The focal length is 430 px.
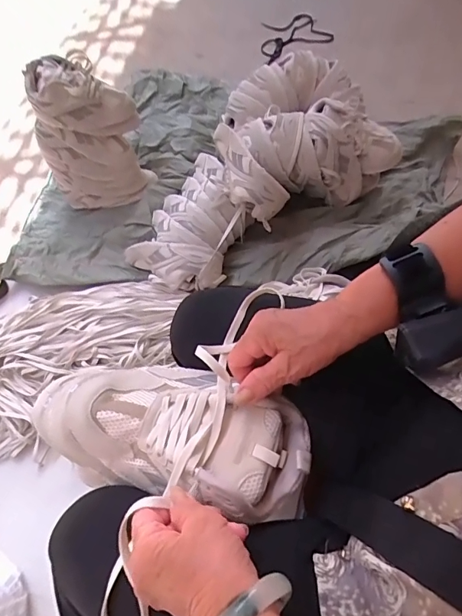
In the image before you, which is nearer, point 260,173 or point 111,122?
point 260,173

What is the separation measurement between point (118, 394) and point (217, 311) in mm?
159

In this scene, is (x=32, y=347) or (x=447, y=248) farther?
(x=32, y=347)

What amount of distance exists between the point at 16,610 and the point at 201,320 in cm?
54.3

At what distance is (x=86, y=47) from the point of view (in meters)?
1.598

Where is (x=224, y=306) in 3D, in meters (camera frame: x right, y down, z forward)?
(-0.008, -0.001, 0.511)

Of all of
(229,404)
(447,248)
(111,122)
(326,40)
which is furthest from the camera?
(326,40)

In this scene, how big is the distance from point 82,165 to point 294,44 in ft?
3.242

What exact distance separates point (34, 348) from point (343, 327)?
67.1 cm

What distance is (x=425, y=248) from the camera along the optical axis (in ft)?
1.049

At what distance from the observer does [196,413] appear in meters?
0.374

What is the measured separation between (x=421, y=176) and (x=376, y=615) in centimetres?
100.4

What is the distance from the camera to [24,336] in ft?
2.696

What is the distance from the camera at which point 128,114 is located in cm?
98.0

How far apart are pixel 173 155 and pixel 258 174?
1.286 ft

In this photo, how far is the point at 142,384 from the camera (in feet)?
1.370

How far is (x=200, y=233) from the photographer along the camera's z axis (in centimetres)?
88.9

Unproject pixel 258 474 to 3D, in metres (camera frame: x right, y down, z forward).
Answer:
(0.022, 0.136, 0.351)

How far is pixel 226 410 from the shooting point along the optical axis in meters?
0.377

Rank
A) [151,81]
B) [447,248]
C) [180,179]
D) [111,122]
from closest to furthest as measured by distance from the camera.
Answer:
[447,248]
[111,122]
[180,179]
[151,81]

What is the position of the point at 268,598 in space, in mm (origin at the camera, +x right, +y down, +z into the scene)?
(21, 163, 242)

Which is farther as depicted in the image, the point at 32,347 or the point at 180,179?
the point at 180,179

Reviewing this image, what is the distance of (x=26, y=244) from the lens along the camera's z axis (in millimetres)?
1018
